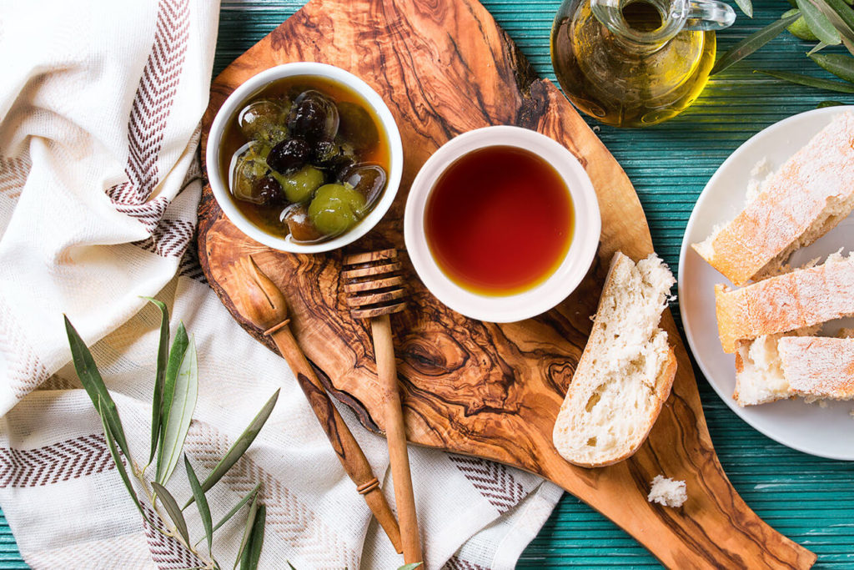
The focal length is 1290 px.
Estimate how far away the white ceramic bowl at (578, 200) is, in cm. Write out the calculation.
Edges: (403, 224), (601, 224)
Physical span ≈ 9.8 cm
Span in the image = 601 - 403 = 198 px
Depth = focal length · physical span / span in the image = 1290 · 9.8 / 198 = 63.8 cm
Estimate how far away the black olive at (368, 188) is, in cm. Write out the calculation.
Edges: (350, 167), (378, 198)
Physical span ≈ 2.1 cm
Span in the image = √((378 - 350)² + (198 - 167)²) = 42 px
Depth = focal length · physical span / span in the image = 1290 · 2.1 / 42 = 64.5 cm
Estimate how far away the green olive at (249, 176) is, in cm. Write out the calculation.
Edges: (255, 140), (244, 201)
Physical span ≈ 3.0 cm
Span in the image = √((255 - 244)² + (201 - 140)²) = 62 px
Depth = focal length · physical span / span in the image = 1290 · 3.0 / 62 = 62.4 cm
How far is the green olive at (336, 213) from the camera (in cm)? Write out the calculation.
Edges: (307, 210), (365, 210)
Physical span ≈ 2.8 cm
Span in the image = 365 - 307 = 58 px
Depth = focal length · physical span / span in the image = 1290 · 2.8 / 58 = 62.3 cm
